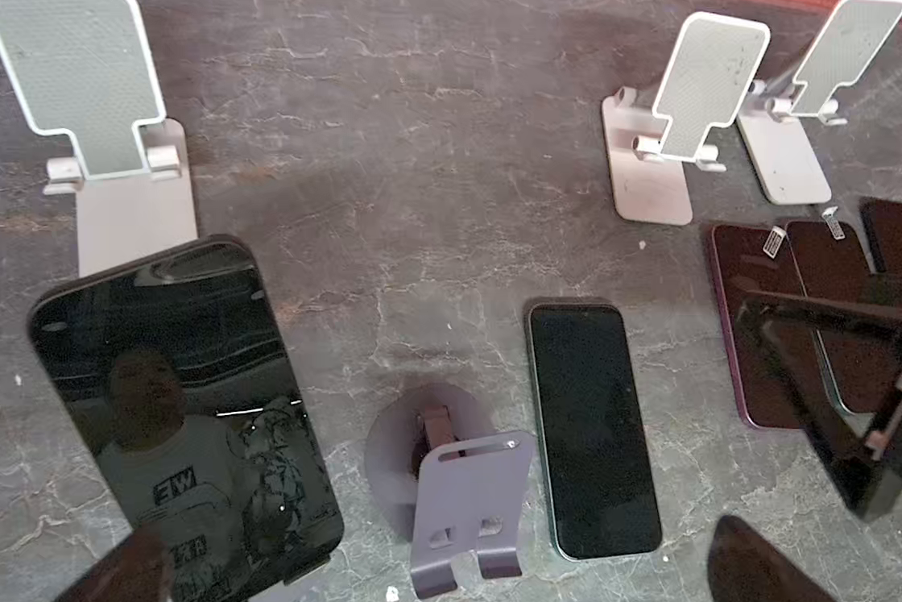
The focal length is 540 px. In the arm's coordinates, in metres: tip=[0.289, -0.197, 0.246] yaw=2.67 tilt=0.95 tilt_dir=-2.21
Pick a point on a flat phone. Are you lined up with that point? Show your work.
Flat phone: at (591, 431)
Where the gripper would land if it went straight down: (346, 533)
Error right in the image ≈ 0.150 m
Error up in the image ≈ 0.054 m
Image right, in the arm's axes = (cos(yaw), sin(yaw)) = (cos(2.67), sin(2.67)) = (-0.891, 0.454)
Image up, in the arm's axes = (-sin(yaw), cos(yaw)) = (-0.454, -0.891)
Move = error right × image right + error up × image up = 0.150 × (-0.891, 0.454) + 0.054 × (-0.454, -0.891) = (-0.158, 0.020) m
Goal = tip + move = (0.289, -0.197) + (-0.158, 0.020) = (0.131, -0.177) m
Length of the move = √((-0.158)² + 0.020²) = 0.159 m
Lined up (within 0.02 m)? 0.159 ≥ 0.02, so no
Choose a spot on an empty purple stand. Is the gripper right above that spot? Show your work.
Empty purple stand: at (470, 496)
Where the gripper would land if it went straight down: (346, 533)
Error right in the image ≈ 0.055 m
Error up in the image ≈ 0.016 m
Image right, in the arm's axes = (cos(yaw), sin(yaw)) = (cos(2.67), sin(2.67)) = (-0.891, 0.454)
Image up, in the arm's axes = (-sin(yaw), cos(yaw)) = (-0.454, -0.891)
Move = error right × image right + error up × image up = 0.055 × (-0.891, 0.454) + 0.016 × (-0.454, -0.891) = (-0.056, 0.011) m
Goal = tip + move = (0.289, -0.197) + (-0.056, 0.011) = (0.233, -0.186) m
Length of the move = √((-0.056)² + 0.011²) = 0.057 m
Lined up (within 0.02 m)? 0.057 ≥ 0.02, so no
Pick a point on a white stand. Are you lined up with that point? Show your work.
White stand: at (80, 80)
Where the gripper would land if it went straight down: (346, 533)
Error right in the image ≈ -0.156 m
Error up in the image ≈ 0.196 m
Image right, in the arm's axes = (cos(yaw), sin(yaw)) = (cos(2.67), sin(2.67)) = (-0.891, 0.454)
Image up, in the arm's axes = (-sin(yaw), cos(yaw)) = (-0.454, -0.891)
Move = error right × image right + error up × image up = -0.156 × (-0.891, 0.454) + 0.196 × (-0.454, -0.891) = (0.050, -0.245) m
Goal = tip + move = (0.289, -0.197) + (0.050, -0.245) = (0.339, -0.442) m
Length of the move = √(0.050² + (-0.245)²) = 0.250 m
Lined up (within 0.02 m)? 0.250 ≥ 0.02, so no
